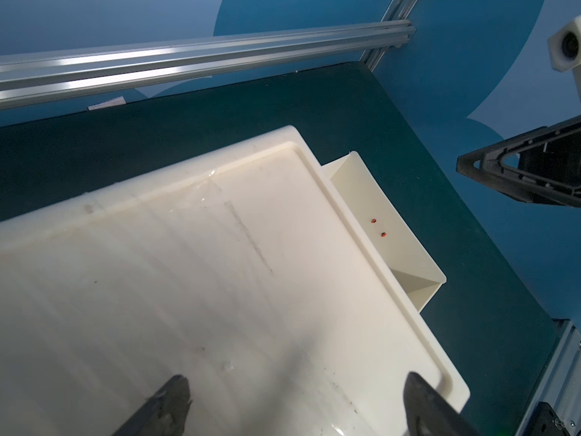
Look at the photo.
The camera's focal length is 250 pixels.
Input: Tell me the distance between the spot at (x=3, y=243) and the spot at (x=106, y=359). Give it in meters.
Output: 0.057 m
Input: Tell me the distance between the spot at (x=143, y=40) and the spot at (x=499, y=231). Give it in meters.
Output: 0.708 m
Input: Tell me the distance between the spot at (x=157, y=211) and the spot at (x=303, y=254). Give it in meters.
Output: 0.074 m
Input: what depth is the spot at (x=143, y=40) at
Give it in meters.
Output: 0.346 m
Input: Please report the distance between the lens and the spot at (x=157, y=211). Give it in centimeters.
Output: 11.9 cm
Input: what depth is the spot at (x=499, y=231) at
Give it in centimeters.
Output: 53.4 cm
